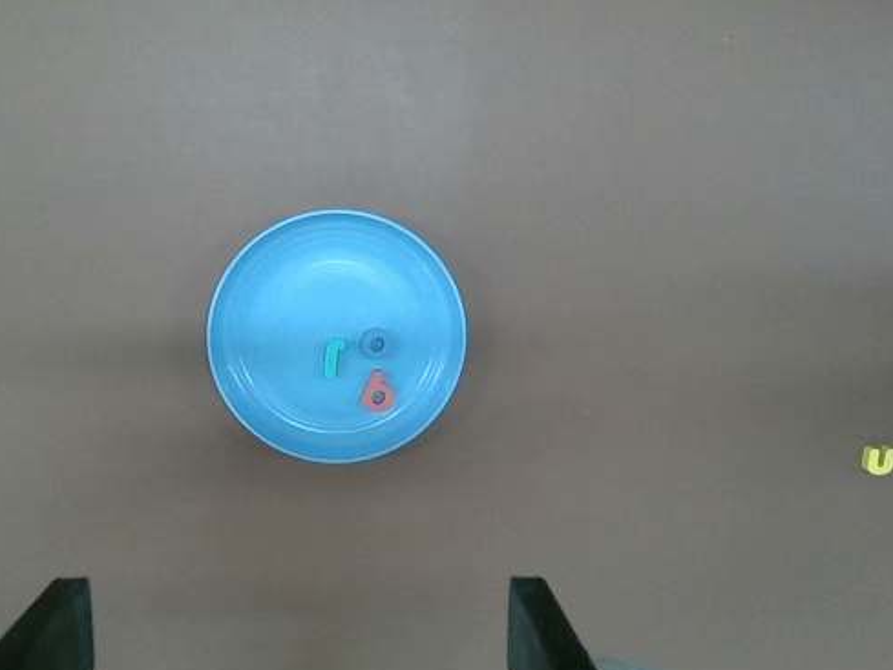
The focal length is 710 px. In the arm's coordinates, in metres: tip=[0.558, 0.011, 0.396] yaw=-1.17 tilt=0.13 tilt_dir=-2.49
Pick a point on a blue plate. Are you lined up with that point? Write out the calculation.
Blue plate: pixel (335, 318)
Where the gripper would land: (317, 299)
Error right in the picture ~ 0.014 m
Error up in the picture ~ -0.016 m
Picture right, in the arm's axes = (cos(yaw), sin(yaw)) = (cos(-1.17), sin(-1.17)) = (0.390, -0.921)
Picture up, in the arm's axes = (-sin(yaw), cos(yaw)) = (0.921, 0.390)
Move = error right * picture right + error up * picture up = 0.014 * (0.390, -0.921) + (-0.016) * (0.921, 0.390) = (-0.009, -0.019) m
Goal = tip + move = (0.558, 0.011) + (-0.009, -0.019) = (0.549, -0.008) m
Distance to move = sqrt((-0.009)**2 + (-0.019)**2) = 0.021 m
Lined up (within 0.02 m)? 0.021 >= 0.02, so no
